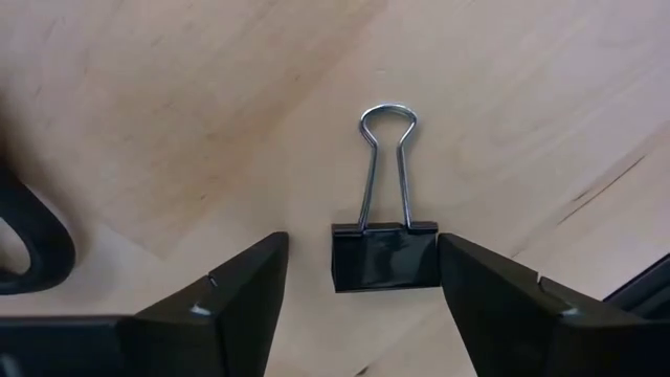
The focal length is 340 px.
<question>The spot at (190, 71) and the spot at (586, 173): which is further from the camera?
[A] the spot at (586, 173) [B] the spot at (190, 71)</question>
<answer>[A] the spot at (586, 173)</answer>
<question>Tell me the distance from the viewpoint to the spot at (28, 164).
[A] 91 millimeters [B] 47 millimeters</question>
<answer>[A] 91 millimeters</answer>
<question>Depth of the spot at (538, 339) from the viewer?
[A] 62 millimeters [B] 39 millimeters [C] 25 millimeters [D] 97 millimeters</question>
<answer>[A] 62 millimeters</answer>
<question>Please report the distance between the lens and the spot at (471, 109).
[A] 35 millimeters [B] 21 millimeters [C] 59 millimeters [D] 99 millimeters</question>
<answer>[D] 99 millimeters</answer>
